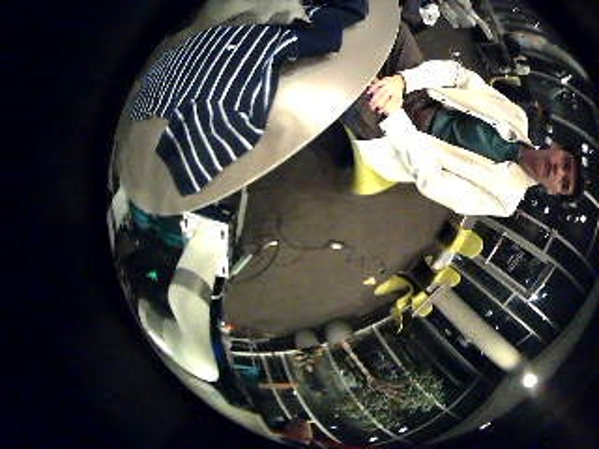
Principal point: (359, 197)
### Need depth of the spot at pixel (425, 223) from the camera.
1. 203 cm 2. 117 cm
1

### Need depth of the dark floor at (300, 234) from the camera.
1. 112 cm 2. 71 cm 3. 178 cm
1

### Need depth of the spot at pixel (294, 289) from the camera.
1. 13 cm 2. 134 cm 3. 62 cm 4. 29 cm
2

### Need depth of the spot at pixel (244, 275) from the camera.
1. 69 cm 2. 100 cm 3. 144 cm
2

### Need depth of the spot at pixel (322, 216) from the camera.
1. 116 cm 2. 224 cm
1

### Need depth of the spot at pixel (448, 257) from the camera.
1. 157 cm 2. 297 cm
2

